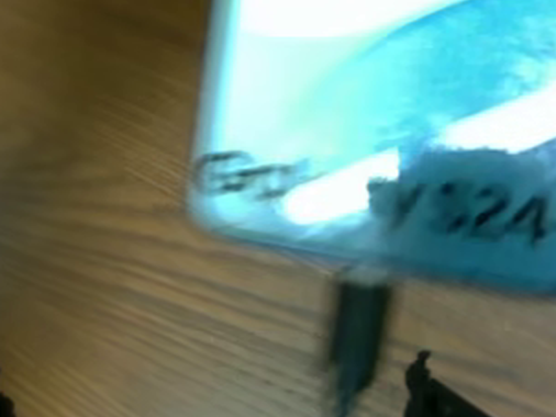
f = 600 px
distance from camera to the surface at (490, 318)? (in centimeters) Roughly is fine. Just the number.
29
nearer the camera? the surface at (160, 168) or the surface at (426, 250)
surface at (426, 250)
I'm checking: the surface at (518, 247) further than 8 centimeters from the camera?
Yes.
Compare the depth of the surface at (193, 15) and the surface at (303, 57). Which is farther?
surface at (193, 15)
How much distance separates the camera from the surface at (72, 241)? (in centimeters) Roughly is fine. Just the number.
35
